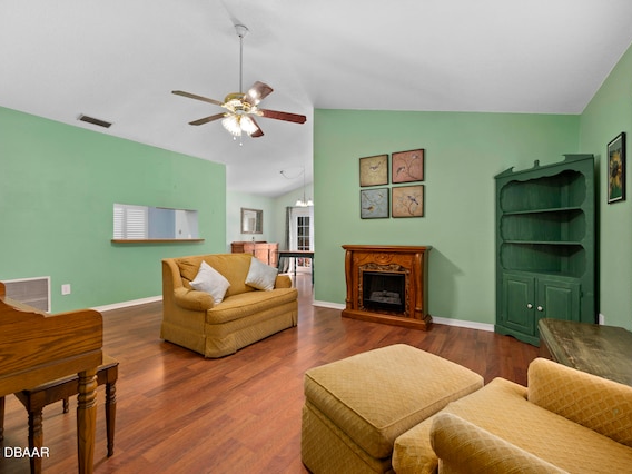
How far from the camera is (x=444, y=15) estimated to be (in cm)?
210

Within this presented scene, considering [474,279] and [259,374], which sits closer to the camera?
[259,374]

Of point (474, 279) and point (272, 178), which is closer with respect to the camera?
point (474, 279)

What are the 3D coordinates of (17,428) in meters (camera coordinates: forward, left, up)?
(1.68, 1.64, -1.05)

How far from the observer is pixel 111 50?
9.33 feet

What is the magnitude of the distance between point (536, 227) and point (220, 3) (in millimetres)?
3638

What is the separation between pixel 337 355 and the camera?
2.74m

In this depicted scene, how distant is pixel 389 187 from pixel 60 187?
419cm

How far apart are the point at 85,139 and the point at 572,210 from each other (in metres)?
5.75

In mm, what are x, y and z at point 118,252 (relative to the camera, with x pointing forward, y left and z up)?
(4441, 2869, -218)

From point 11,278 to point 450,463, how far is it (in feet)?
15.2

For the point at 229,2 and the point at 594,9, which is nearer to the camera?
the point at 594,9

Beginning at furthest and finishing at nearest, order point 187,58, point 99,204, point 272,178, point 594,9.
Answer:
point 272,178
point 99,204
point 187,58
point 594,9

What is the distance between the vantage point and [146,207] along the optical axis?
482cm

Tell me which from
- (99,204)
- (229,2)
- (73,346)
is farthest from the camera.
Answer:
(99,204)

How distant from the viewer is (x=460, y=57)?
8.34 feet

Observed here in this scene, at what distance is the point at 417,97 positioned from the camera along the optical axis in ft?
11.4

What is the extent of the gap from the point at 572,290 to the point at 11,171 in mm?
5840

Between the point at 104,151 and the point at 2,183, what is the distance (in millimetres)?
1151

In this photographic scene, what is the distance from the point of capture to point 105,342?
2.98m

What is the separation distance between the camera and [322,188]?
454 cm

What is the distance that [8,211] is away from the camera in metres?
3.44

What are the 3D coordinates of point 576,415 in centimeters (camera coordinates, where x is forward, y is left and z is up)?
(106, -91, -62)
